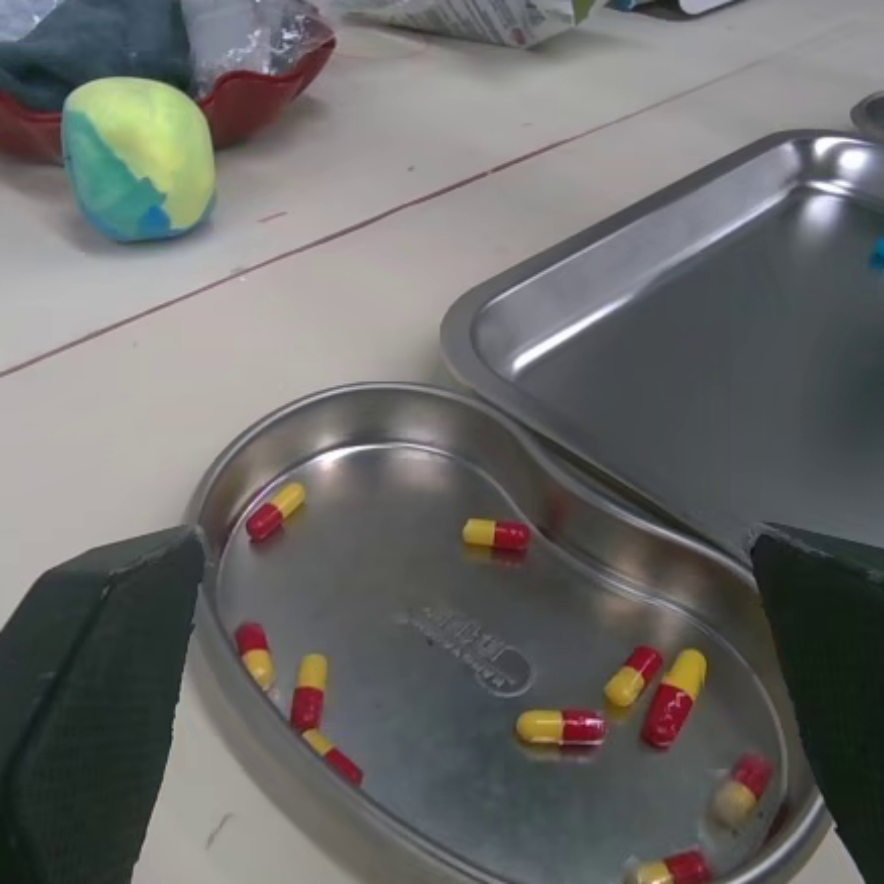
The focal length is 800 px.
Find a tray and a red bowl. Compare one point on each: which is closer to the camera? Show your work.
Tray: at (445, 638), depth ~ 21.5 cm
Red bowl: at (243, 103), depth ~ 40.7 cm
Comparison: 21.5 < 40.7
Closer: tray
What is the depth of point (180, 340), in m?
0.307
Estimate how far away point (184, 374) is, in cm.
29.1
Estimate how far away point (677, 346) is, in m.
0.311
